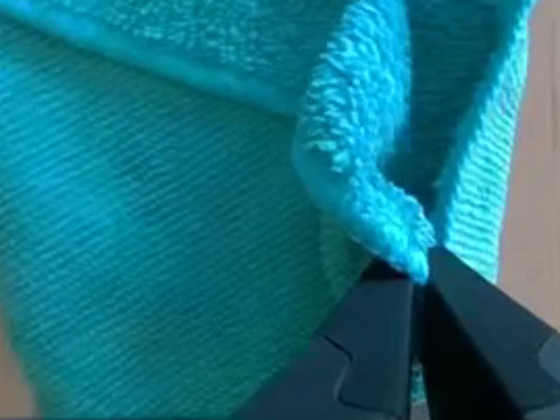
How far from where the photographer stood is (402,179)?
0.133 m

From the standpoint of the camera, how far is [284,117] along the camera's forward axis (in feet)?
0.443

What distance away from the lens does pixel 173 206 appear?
0.458 ft

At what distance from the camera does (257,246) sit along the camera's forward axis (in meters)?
0.139

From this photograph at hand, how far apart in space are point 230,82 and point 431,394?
0.073m

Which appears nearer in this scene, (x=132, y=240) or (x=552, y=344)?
(x=552, y=344)

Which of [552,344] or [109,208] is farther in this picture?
[109,208]

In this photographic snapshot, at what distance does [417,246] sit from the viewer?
103 millimetres

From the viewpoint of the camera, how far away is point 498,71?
0.131 meters

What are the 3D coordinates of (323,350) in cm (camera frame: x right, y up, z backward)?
(0.5, -1.4, -7.1)

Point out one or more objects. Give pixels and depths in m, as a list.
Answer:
- teal towel (198, 15): 0.134 m

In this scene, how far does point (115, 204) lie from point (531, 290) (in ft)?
0.305

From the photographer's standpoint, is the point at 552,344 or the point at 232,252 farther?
the point at 232,252

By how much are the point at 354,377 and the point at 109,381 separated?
8.9 centimetres

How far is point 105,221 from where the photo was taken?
0.139 m

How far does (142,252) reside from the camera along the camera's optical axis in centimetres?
14.0

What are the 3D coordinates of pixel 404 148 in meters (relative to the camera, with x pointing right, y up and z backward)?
(0.025, 0.012, -0.133)

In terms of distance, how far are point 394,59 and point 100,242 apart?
0.069 meters
